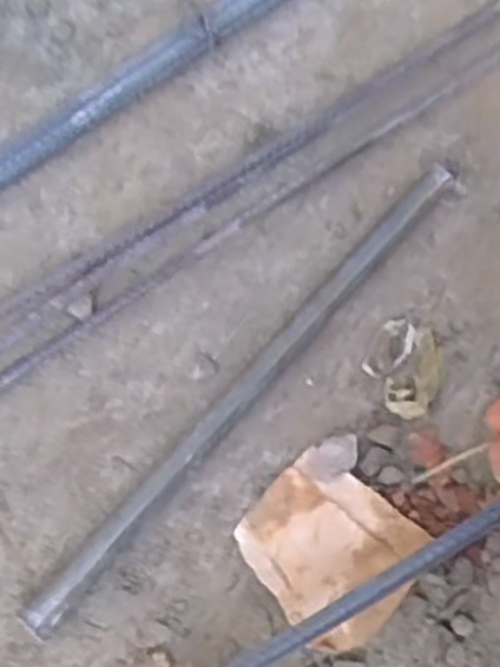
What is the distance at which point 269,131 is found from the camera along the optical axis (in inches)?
23.44

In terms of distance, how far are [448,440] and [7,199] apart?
339mm

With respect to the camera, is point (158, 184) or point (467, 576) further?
point (158, 184)

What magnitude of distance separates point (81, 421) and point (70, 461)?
2.7 cm

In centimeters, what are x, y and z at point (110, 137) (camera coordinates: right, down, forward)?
(-9.8, -13.6, 59.0)

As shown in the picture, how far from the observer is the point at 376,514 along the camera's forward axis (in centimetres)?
50.8

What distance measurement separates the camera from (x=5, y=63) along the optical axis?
614mm

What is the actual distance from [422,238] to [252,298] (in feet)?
0.398

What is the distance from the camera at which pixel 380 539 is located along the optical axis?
0.501 metres

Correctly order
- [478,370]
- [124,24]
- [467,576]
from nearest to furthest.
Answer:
[467,576] < [478,370] < [124,24]

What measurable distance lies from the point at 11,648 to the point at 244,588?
14.6cm

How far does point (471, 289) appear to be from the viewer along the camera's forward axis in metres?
0.567

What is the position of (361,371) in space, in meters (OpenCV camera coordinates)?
(0.074, 0.026, 0.553)

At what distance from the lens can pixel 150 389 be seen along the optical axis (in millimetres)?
548

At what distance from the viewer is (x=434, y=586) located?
501mm

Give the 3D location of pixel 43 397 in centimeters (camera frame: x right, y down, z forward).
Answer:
(-13.5, 4.2, 53.8)

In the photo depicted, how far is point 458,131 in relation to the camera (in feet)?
1.959

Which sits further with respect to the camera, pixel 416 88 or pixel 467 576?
pixel 416 88

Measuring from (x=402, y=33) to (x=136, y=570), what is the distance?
41.8cm

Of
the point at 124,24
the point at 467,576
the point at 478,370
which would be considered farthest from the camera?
the point at 124,24

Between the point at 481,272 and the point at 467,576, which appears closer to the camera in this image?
the point at 467,576

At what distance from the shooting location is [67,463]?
1.725 ft

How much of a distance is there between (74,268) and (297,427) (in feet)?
0.588
